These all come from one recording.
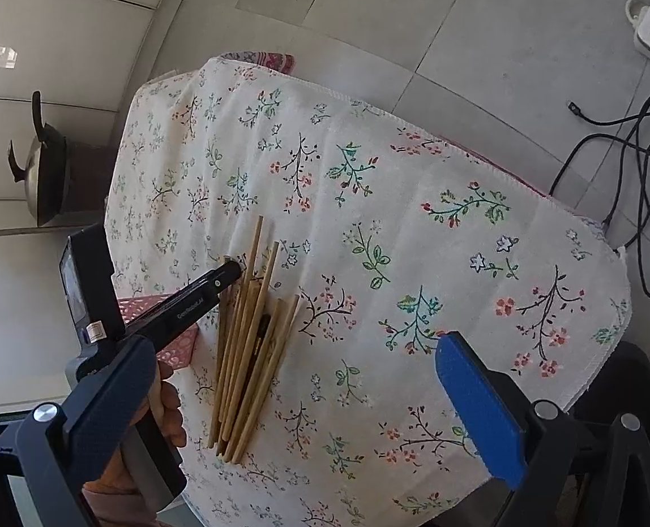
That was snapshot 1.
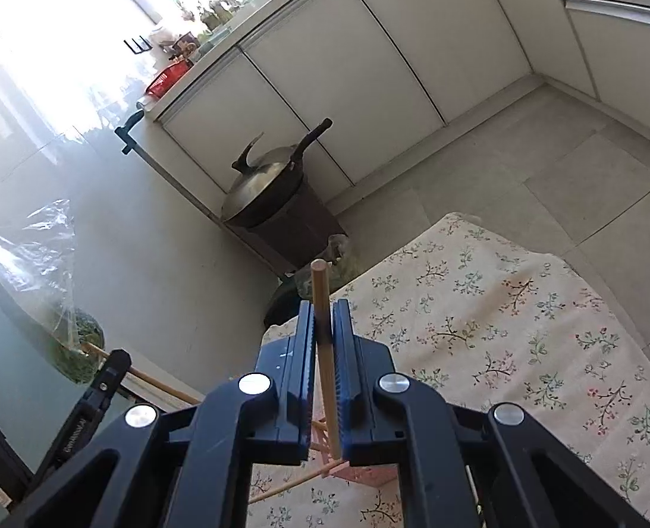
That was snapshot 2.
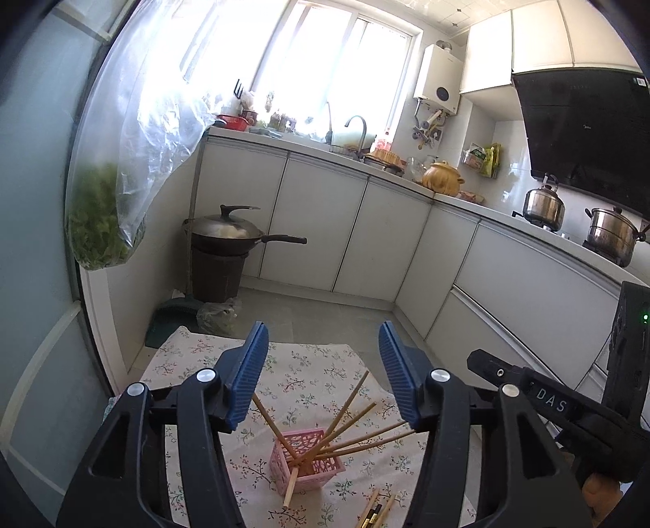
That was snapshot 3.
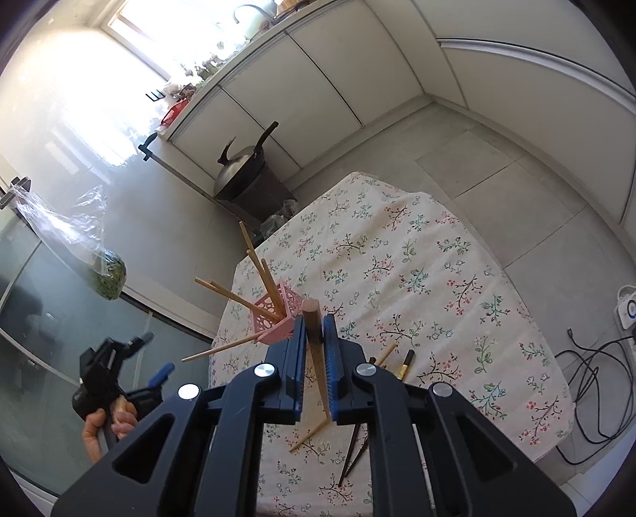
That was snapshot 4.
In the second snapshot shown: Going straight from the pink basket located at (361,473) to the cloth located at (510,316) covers 26.3 centimetres.
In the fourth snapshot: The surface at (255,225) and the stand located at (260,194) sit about 17.8 centimetres from each other.
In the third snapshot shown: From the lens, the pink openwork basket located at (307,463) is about 26.2 centimetres away.
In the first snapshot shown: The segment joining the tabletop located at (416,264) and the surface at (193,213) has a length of 25.9 centimetres.
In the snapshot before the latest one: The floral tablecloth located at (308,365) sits 54.3 centimetres from the camera.
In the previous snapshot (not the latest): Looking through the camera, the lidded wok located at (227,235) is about 85.5 centimetres away.
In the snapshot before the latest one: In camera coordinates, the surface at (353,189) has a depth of 117.6 centimetres.
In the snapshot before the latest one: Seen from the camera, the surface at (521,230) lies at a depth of 68.2 centimetres.
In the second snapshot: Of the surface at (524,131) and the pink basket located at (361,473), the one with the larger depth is the surface at (524,131).
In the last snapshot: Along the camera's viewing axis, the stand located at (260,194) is 104.7 centimetres out.
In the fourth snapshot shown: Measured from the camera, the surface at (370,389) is 6.8 centimetres away.
